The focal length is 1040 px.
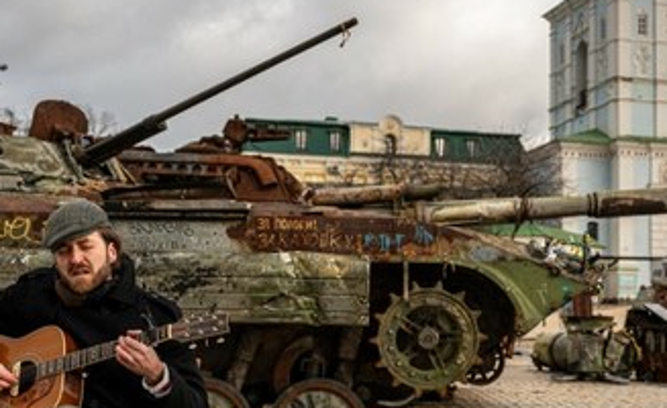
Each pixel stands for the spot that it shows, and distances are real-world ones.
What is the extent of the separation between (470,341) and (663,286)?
12.6m

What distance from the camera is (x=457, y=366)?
705 cm

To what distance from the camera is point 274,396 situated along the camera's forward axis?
25.1ft

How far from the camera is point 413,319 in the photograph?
23.5 feet

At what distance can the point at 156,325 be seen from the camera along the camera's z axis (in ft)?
12.6

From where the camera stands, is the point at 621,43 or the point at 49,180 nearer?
the point at 49,180

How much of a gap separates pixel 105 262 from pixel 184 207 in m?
3.31

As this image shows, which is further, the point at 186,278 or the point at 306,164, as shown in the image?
the point at 306,164

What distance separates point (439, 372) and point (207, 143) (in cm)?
350

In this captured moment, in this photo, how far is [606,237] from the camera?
5145cm

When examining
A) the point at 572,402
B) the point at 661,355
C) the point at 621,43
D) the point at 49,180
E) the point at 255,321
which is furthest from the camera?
the point at 621,43

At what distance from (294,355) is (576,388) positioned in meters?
7.26

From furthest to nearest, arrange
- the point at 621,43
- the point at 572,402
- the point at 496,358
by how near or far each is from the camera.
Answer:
the point at 621,43
the point at 572,402
the point at 496,358

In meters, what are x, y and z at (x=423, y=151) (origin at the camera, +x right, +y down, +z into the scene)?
(5.03, -2.90, 58.25)

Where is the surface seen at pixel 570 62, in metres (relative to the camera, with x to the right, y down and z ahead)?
(13.05, -7.81, 57.27)

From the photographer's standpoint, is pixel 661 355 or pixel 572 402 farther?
pixel 661 355

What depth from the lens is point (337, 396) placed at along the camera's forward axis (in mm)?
6859

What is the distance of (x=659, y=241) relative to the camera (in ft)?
167

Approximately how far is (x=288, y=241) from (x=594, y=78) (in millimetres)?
49287

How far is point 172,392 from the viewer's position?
3.52m

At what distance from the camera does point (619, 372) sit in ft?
48.4

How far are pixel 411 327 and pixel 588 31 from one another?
165ft

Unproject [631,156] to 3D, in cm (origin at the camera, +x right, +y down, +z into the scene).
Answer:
(1473, -238, 5096)
